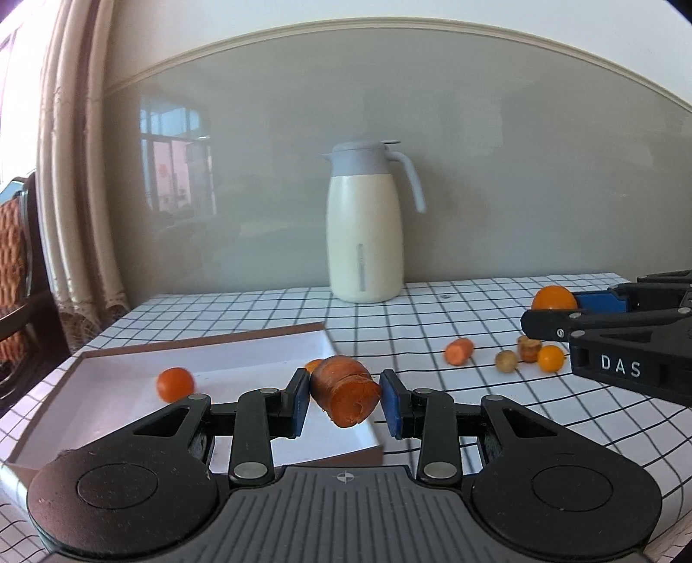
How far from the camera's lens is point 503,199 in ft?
1.929

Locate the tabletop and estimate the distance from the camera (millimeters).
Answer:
(433, 312), 500 millimeters

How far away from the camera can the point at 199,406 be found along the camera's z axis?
8.7 centimetres

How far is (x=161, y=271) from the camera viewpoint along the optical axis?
66.7 centimetres

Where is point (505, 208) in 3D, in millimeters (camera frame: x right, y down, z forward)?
(331, -187, 594)

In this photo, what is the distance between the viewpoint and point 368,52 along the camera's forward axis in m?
0.502

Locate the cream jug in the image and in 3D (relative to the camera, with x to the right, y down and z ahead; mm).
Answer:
(366,225), at (32, -116, 503)

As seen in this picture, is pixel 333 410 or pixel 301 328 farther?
pixel 301 328

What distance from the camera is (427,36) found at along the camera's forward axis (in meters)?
0.481

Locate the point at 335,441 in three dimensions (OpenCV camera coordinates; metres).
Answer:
(-0.009, 0.120, 0.256)

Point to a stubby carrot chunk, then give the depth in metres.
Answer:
(346, 392), 0.131 metres

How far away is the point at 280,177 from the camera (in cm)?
59.6

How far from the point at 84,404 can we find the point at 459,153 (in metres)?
0.737

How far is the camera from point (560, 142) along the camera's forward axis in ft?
1.749

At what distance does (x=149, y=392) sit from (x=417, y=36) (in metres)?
0.759

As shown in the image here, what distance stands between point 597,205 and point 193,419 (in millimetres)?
845

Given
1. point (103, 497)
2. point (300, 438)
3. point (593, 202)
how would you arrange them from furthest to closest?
point (593, 202)
point (300, 438)
point (103, 497)

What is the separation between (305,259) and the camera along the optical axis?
0.646 meters

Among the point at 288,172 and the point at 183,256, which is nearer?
the point at 288,172

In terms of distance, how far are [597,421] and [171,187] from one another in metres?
0.814
